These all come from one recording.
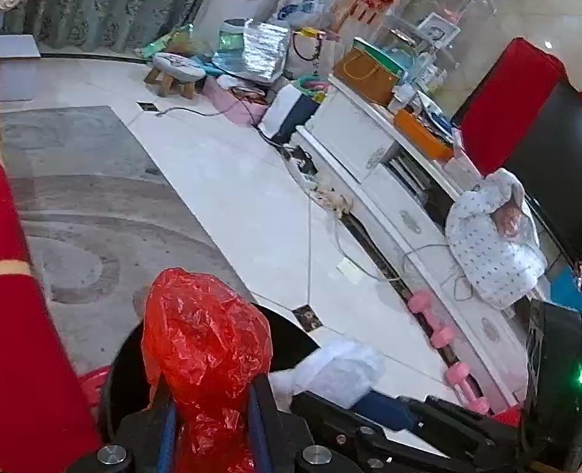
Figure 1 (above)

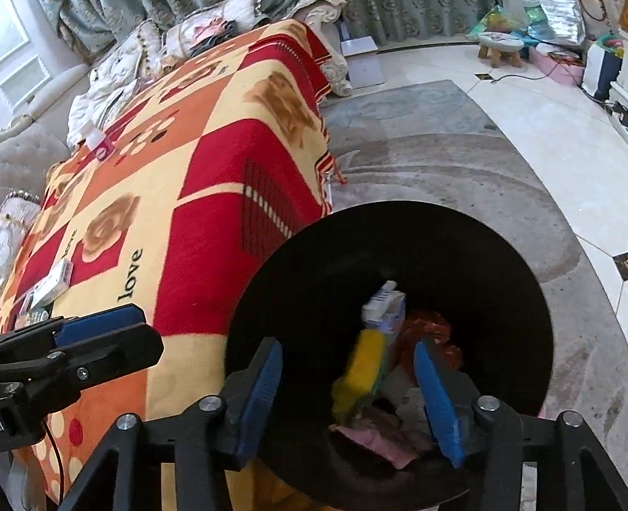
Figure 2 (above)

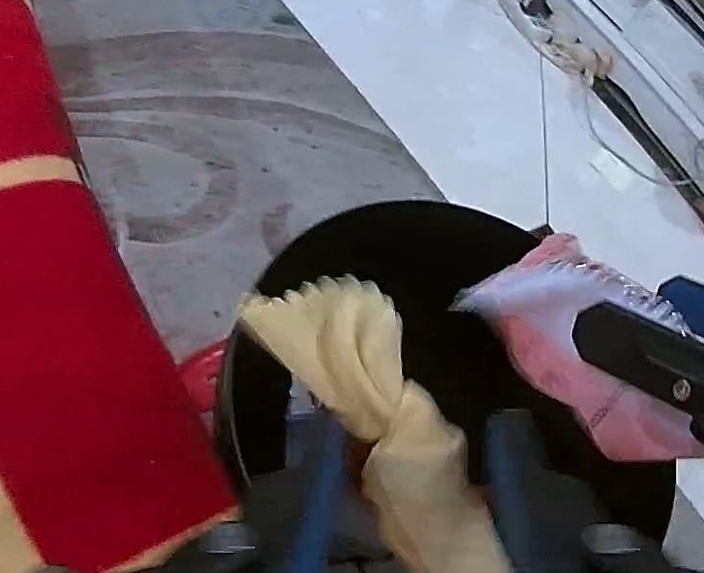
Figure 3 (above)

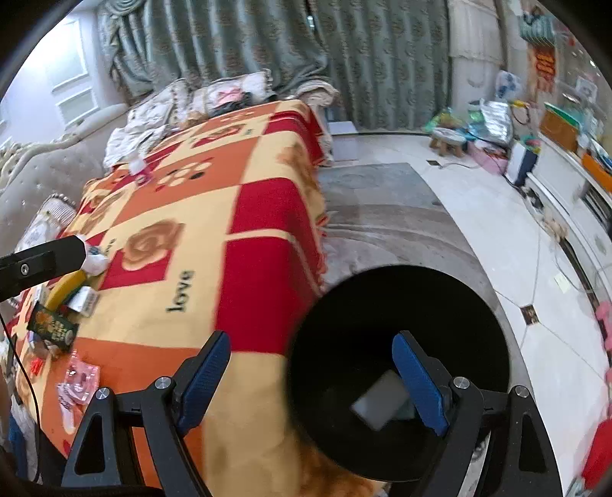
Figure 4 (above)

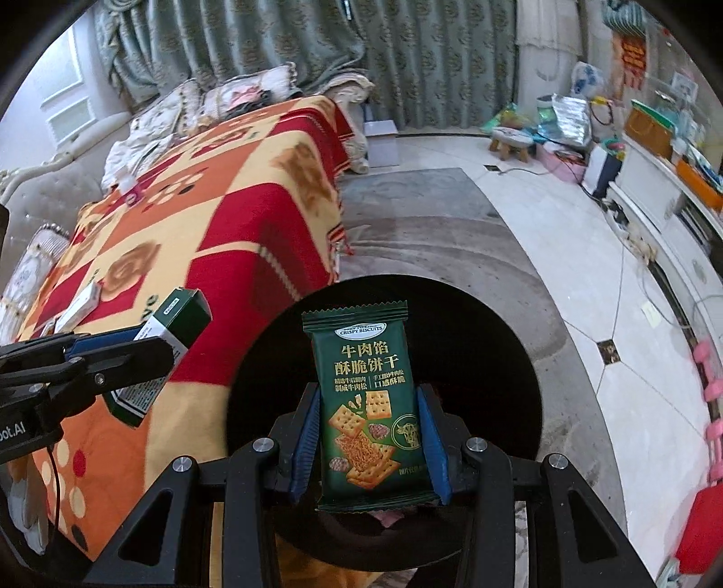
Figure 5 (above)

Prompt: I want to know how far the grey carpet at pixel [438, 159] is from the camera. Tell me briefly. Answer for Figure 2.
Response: Looks like 85.9 cm.

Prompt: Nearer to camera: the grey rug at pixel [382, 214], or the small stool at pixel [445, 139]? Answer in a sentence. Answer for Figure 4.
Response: The grey rug is nearer the lens.

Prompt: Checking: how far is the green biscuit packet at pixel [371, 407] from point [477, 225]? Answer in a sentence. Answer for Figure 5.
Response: The distance is about 101.8 cm.

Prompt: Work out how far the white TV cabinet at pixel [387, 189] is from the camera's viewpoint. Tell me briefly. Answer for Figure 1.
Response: Close to 153.6 cm.

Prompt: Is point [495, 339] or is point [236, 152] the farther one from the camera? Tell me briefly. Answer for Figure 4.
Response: Point [236, 152].

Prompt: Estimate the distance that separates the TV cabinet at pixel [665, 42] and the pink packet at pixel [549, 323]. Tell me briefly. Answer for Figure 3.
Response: Straight line: 142.8 cm.

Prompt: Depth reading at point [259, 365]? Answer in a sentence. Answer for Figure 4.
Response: Point [259, 365] sits about 17.0 cm away.

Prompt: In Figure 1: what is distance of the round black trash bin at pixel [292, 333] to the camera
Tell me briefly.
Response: Approximately 31.7 cm.

